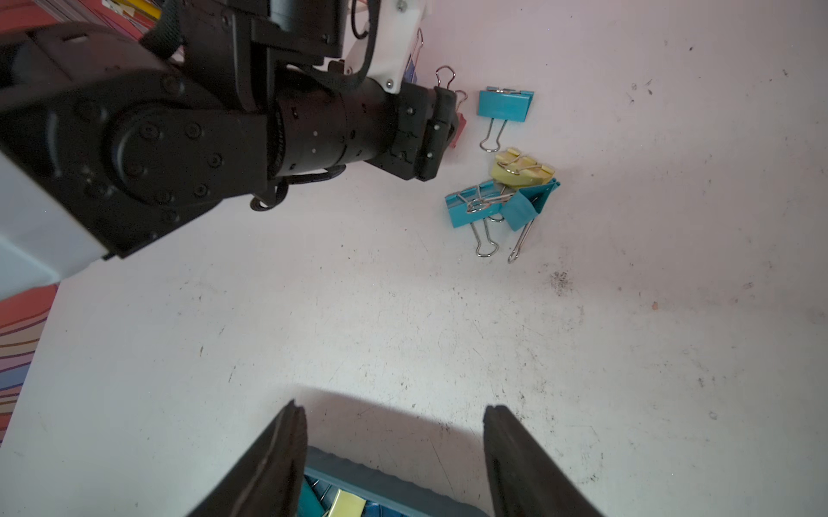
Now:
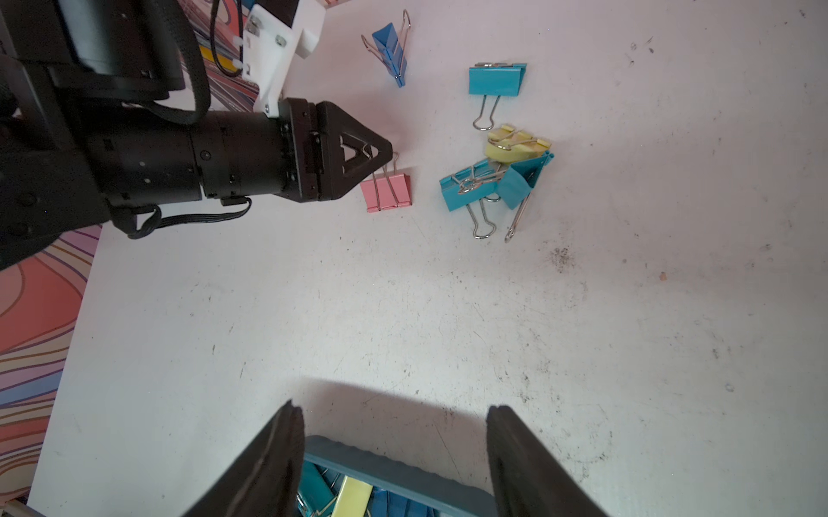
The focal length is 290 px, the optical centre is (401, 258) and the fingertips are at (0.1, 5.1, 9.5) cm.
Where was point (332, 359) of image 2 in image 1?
[328, 368]
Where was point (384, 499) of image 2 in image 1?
[376, 513]
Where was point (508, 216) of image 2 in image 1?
[511, 238]
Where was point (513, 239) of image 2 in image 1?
[516, 261]
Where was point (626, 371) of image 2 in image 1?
[618, 395]
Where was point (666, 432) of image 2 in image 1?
[653, 456]
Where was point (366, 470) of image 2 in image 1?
[359, 484]
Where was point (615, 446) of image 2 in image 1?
[605, 467]
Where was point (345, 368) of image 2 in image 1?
[340, 378]
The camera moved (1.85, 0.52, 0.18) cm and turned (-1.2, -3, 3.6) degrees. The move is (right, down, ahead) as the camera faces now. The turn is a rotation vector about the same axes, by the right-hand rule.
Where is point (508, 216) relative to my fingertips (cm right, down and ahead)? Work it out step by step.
Same point in image 1: (511, 238)
Lens distortion: small
Without the rotation = (511, 238) rotated by (1.2, 3, -3.6) degrees = (527, 224)
Disparity in x = 527 − 508 = 19 px
Pixels from centre = 527 − 401 = 126 px
Depth = (focal length × move right − pixels from centre × move ahead) / disparity = (290 × 1.85 − 126 × 0.18) / 19 = (536.5 − 22.68) / 19 = 513.82 / 19 = 27.0 cm
Right of the camera ≈ 10.0 cm
Down from the camera ≈ -3.6 cm
From the fingertips = (right, down, depth) − fingertips = (10.0, -3.6, 27.0) − (0.1, 5.1, 9.5) = (9.9, -8.7, 17.5) cm
Between the fingers? no
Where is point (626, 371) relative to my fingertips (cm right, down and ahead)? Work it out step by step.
Same point in image 1: (618, 395)
Lens distortion: small
Without the rotation = (618, 395) rotated by (1.2, 3, -3.6) degrees = (649, 379)
Disparity in x = 649 − 626 = 23 px
Pixels from centre = 649 − 401 = 248 px
Depth = (focal length × move right − pixels from centre × move ahead) / disparity = (290 × 1.85 − 248 × 0.18) / 23 = (536.5 − 44.64) / 23 = 491.86 / 23 = 21.4 cm
Right of the camera ≈ 16.7 cm
Down from the camera ≈ 7.8 cm
From the fingertips = (right, down, depth) − fingertips = (16.7, 7.8, 21.4) − (0.1, 5.1, 9.5) = (16.6, 2.7, 11.9) cm
Between the fingers? no
